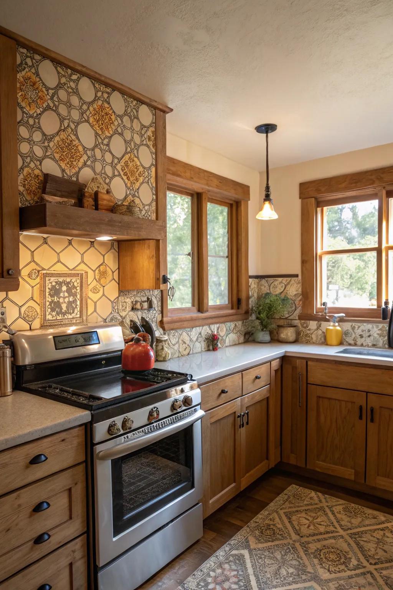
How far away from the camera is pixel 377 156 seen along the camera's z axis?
312 cm

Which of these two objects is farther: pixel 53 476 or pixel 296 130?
pixel 296 130

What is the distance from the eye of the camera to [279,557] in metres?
2.03

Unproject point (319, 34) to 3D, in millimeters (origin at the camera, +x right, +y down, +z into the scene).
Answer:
(538, -1142, 1722)

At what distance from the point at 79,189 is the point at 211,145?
1.43m

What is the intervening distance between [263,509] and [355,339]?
1.53 metres

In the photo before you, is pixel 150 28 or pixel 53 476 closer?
pixel 53 476

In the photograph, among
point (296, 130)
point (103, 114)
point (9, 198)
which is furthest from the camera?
point (296, 130)

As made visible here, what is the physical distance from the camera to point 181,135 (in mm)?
2836

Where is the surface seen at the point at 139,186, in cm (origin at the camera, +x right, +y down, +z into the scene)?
(-33, -64, 232)

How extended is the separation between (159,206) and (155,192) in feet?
0.30

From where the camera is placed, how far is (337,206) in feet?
11.2

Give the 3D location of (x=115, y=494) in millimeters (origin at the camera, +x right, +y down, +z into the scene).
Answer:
(-332, 815, 1608)

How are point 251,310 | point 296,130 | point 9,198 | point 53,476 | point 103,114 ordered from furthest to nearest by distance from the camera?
1. point 251,310
2. point 296,130
3. point 103,114
4. point 9,198
5. point 53,476

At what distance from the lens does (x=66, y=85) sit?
1931 mm

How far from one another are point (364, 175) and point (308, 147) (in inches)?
19.8

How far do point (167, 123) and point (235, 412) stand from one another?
195 centimetres

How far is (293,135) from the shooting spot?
2881 millimetres

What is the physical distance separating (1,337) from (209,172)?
6.65 feet

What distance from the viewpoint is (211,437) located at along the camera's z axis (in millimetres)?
2266

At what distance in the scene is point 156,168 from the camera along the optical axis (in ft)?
7.97

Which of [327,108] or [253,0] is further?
[327,108]

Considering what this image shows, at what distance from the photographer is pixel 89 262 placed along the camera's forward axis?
7.24 feet
